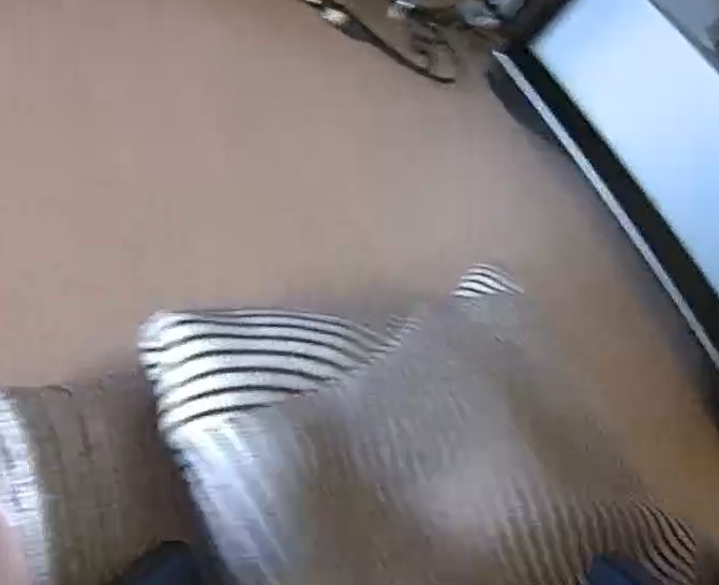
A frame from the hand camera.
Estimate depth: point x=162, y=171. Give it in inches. Depth: 9.8 inches.
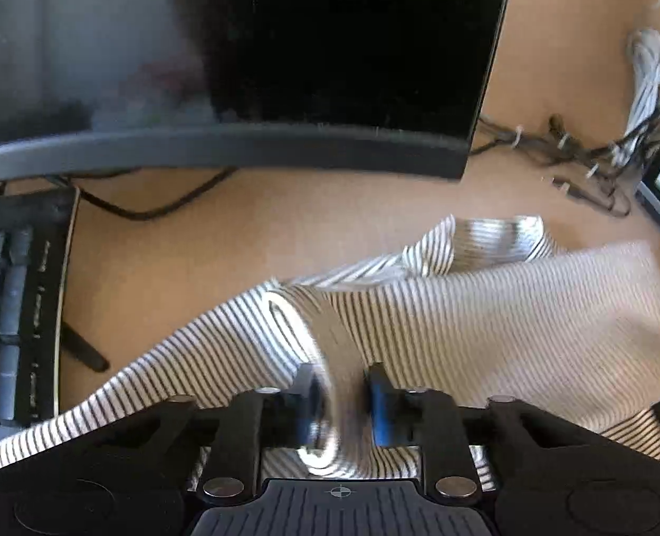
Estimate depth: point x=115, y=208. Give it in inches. Depth: 10.0 inches.
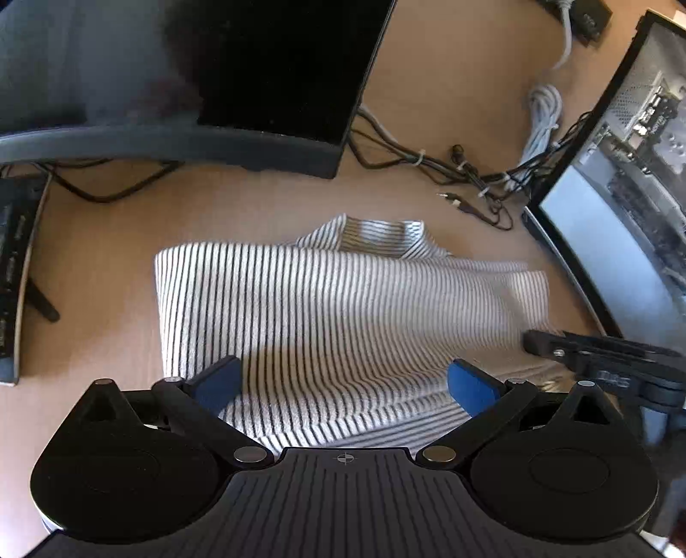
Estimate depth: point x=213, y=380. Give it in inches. Depth: 4.2 inches.
